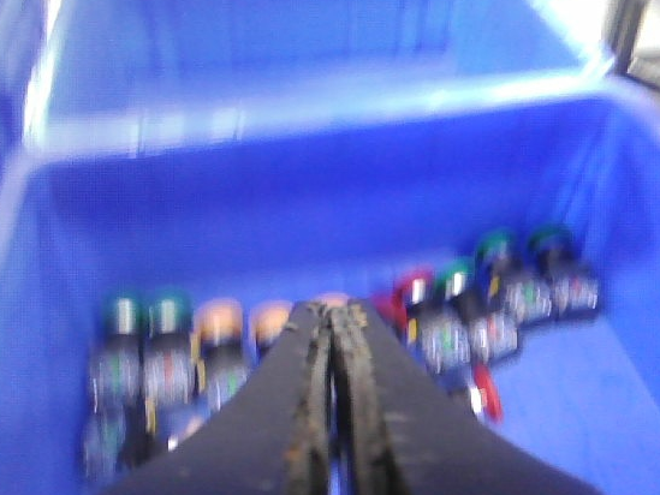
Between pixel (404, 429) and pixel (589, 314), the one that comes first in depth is pixel (404, 429).
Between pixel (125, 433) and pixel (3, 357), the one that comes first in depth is pixel (3, 357).
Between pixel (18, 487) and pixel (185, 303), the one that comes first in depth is pixel (18, 487).
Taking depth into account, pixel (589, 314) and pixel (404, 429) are 17.2 in apart.
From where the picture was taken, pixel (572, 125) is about 17.0 in away.
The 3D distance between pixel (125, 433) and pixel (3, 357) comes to 4.3 in.
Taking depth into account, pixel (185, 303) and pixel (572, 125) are 12.6 in apart.
